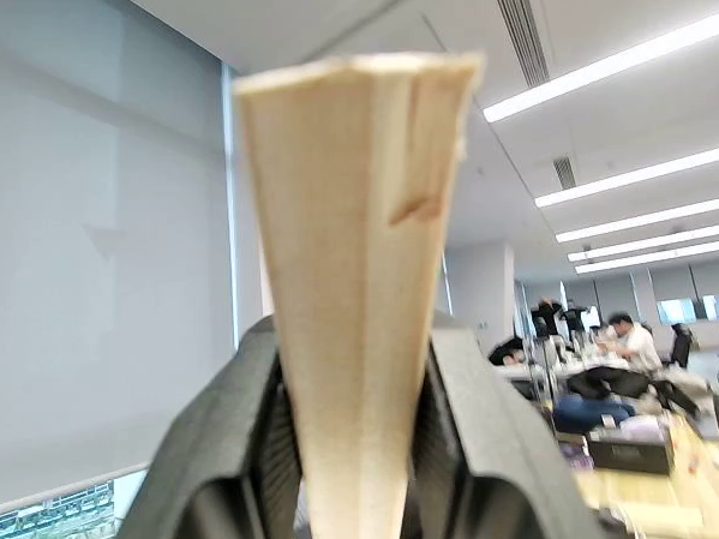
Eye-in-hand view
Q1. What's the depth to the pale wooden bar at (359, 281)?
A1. From the lens, the pale wooden bar at (359, 281) is about 5.6 cm away.

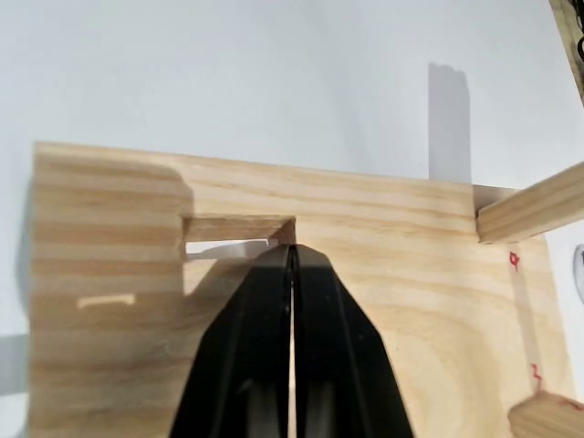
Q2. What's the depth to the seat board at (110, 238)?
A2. From the lens, the seat board at (110, 238) is about 8.8 cm away.

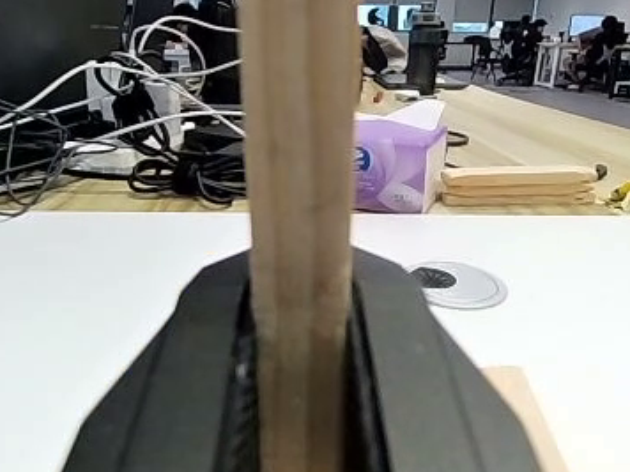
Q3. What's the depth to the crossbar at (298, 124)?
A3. From the lens, the crossbar at (298, 124) is about 6.0 cm away.

